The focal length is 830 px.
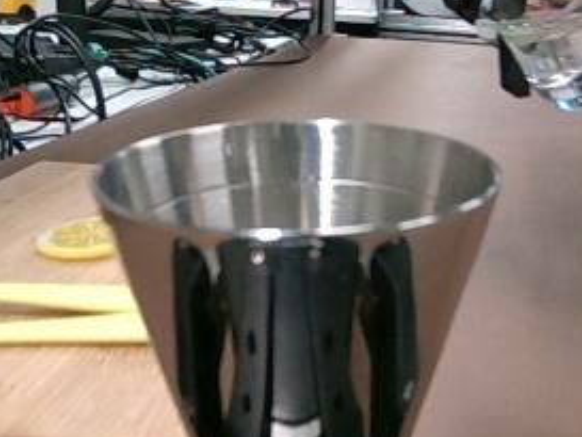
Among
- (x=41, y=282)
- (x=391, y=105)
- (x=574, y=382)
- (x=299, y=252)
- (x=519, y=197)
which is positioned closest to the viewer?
(x=299, y=252)

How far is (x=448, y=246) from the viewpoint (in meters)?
0.085

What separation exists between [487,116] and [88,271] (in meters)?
0.600

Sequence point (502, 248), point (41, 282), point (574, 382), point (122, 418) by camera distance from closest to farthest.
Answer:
point (122, 418)
point (574, 382)
point (41, 282)
point (502, 248)

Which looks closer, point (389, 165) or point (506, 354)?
point (389, 165)

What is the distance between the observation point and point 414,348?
0.089 meters

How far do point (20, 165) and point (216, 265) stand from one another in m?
0.623

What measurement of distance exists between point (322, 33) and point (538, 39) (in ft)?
4.066

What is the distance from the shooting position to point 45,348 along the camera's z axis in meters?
0.362

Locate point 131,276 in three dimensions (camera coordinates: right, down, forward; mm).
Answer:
(-17, 6, 92)

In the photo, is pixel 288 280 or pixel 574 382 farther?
pixel 574 382

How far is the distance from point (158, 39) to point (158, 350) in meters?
1.244

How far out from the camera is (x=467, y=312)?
0.437 meters

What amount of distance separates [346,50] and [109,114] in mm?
641

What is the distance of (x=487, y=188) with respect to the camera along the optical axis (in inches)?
3.77

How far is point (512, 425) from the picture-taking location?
338mm

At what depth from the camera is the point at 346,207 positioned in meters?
0.115

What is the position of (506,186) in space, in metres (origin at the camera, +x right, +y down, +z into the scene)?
(0.175, -0.026, 0.658)

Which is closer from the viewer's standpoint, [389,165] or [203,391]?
[203,391]

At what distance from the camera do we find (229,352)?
0.086 meters

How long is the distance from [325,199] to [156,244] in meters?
0.037

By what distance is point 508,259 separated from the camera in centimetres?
50.6

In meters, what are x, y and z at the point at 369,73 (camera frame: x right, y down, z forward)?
(0.116, -0.213, 1.191)
